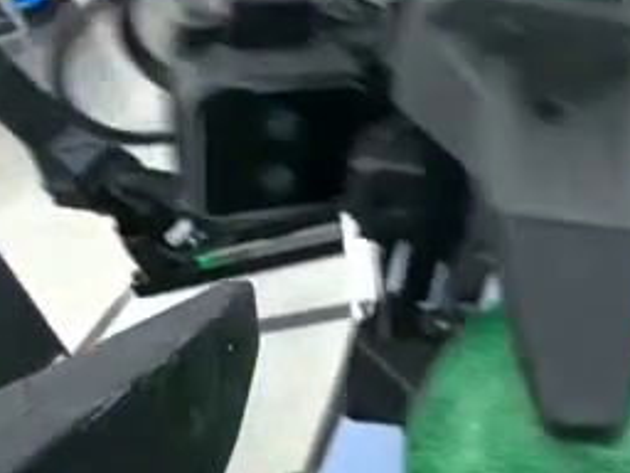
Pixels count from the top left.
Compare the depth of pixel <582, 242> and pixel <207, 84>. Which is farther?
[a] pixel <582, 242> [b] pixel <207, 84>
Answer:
[b] pixel <207, 84>
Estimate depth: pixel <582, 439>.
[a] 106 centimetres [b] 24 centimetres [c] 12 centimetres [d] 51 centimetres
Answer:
[c] 12 centimetres
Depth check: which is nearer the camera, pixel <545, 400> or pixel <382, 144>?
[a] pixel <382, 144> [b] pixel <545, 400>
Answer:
[b] pixel <545, 400>
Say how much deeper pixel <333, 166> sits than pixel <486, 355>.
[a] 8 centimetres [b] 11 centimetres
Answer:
[a] 8 centimetres
